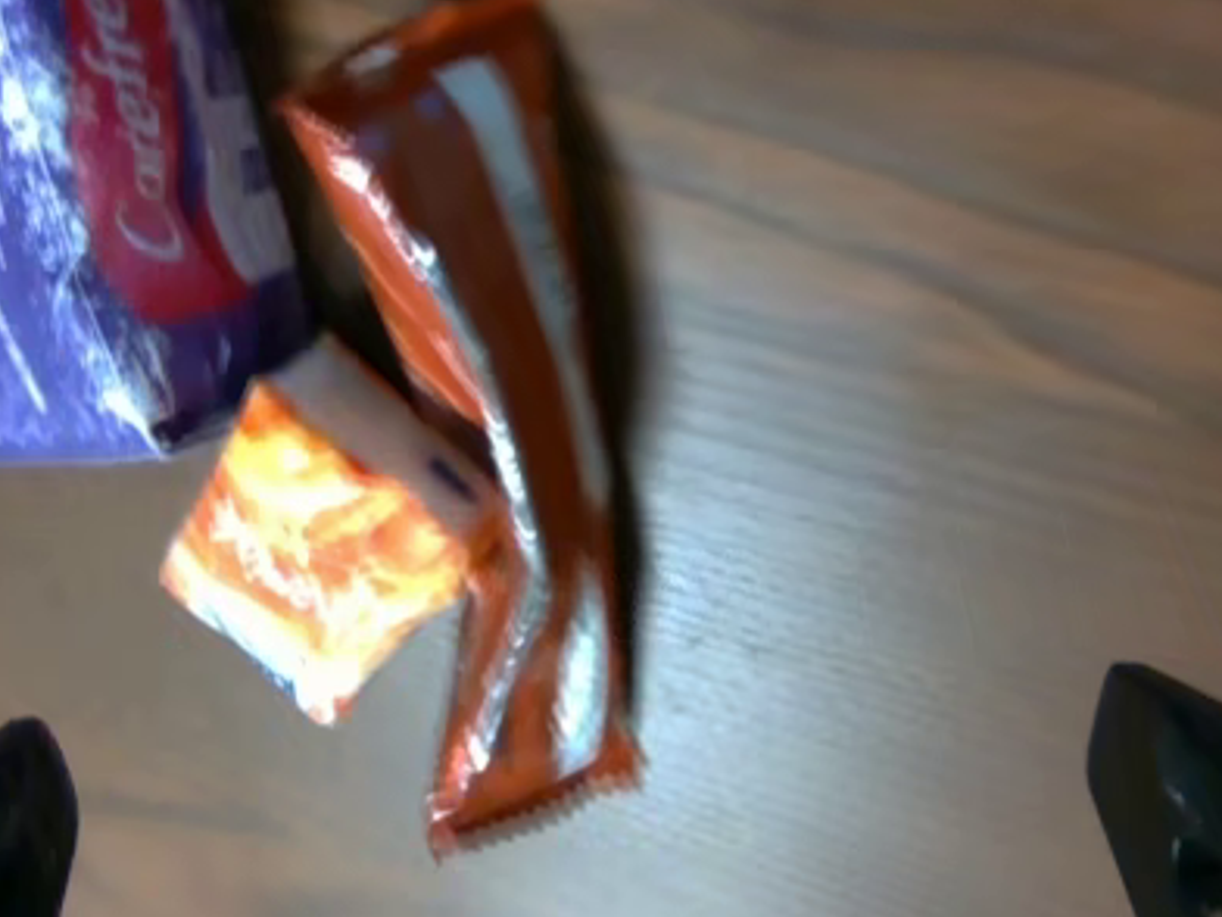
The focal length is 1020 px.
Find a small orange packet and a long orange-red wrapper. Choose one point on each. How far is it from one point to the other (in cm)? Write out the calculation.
Small orange packet: at (341, 534), depth ≈ 19.4 cm
Long orange-red wrapper: at (422, 116), depth ≈ 16.4 cm
Difference in the image plane ≈ 7.4 cm
Depth difference = 19.4 - 16.4 = 3.0 cm
Distance = √(difference in the image plane² + depth difference²) = √(7.4² + 3.0²) = 8.0 cm
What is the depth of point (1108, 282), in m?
0.167
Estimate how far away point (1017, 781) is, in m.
0.208
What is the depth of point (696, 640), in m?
0.220
